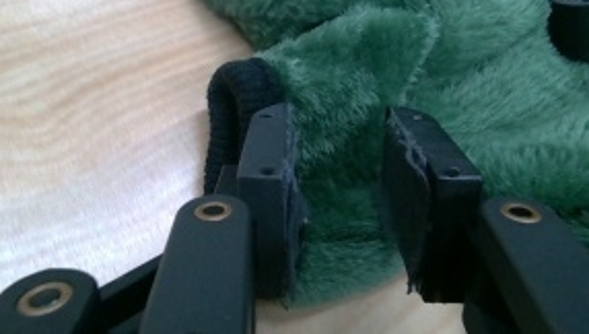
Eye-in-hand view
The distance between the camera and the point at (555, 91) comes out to 13.3cm.
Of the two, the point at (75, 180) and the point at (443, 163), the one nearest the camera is the point at (443, 163).
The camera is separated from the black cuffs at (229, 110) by 9.7cm.
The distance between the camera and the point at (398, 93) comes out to 10.0cm.
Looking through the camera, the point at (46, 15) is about 11.2cm away.
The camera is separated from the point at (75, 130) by 10.3cm.
